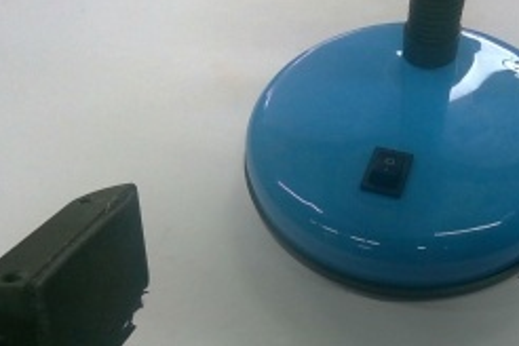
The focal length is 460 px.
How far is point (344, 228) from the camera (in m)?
0.16
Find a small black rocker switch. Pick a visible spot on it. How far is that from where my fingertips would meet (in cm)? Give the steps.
Where the fingertips would meet: pixel (339, 237), depth ≈ 11.2 cm
Small black rocker switch: pixel (387, 171), depth ≈ 17.1 cm
Ahead = object depth − fingertip depth = 17.1 − 11.2 = 5.9 cm
Right of the fingertips ≈ 2.2 cm
Down from the fingertips ≈ -2.1 cm
Total distance = √(ahead² + right² + down²) = √(5.9² + 2.2² + (-2.1)²) = 6.6 cm
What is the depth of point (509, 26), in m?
0.26
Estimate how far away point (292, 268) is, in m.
0.18
